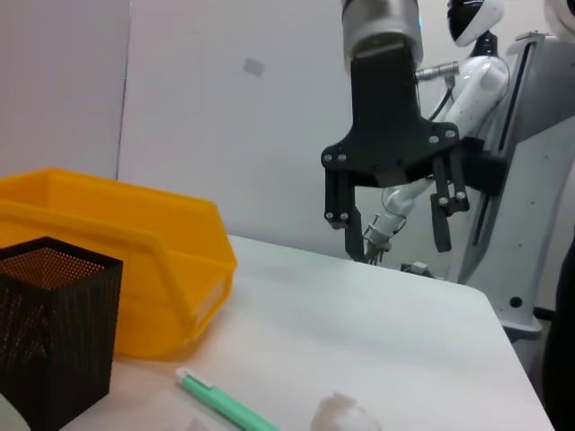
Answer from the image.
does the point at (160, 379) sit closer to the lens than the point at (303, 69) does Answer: yes
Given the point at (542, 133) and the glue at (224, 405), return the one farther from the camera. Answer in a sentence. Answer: In this photo, of the point at (542, 133) and the glue at (224, 405), the more distant one is the point at (542, 133).
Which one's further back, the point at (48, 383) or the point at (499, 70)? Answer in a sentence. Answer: Of the point at (48, 383) and the point at (499, 70), the more distant from the viewpoint is the point at (499, 70).
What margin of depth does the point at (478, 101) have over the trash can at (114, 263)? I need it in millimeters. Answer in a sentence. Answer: With the trash can at (114, 263) set to zero depth, the point at (478, 101) sits at 1438 millimeters.
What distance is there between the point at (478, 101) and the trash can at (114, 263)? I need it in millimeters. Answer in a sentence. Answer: The estimated distance from the trash can at (114, 263) to the point at (478, 101) is 1685 millimeters.
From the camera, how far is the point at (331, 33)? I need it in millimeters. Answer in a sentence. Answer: In camera coordinates, the point at (331, 33) has a depth of 797 millimeters.
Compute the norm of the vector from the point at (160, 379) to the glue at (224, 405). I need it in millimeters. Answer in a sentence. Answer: The Euclidean distance from the point at (160, 379) to the glue at (224, 405) measures 68 millimeters.
